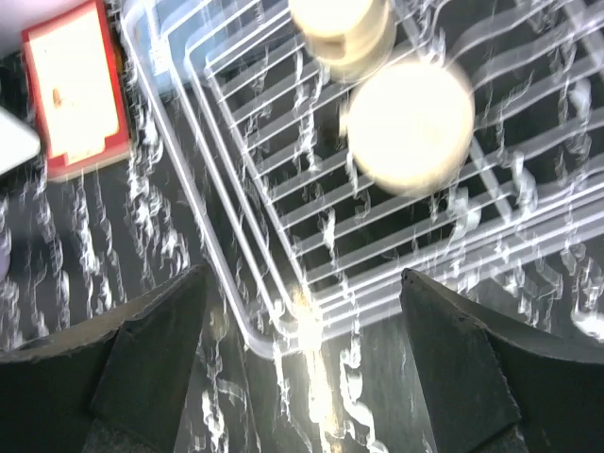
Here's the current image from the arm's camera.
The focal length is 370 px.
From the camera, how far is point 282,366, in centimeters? 39.1 centimeters.
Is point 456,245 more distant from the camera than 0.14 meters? Yes.
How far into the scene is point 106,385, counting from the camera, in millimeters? 76 millimeters.
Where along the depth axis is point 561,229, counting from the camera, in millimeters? 309 millimeters.
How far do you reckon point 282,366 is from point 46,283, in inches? 13.9 inches.
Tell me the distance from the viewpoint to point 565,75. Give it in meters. 0.307 meters.
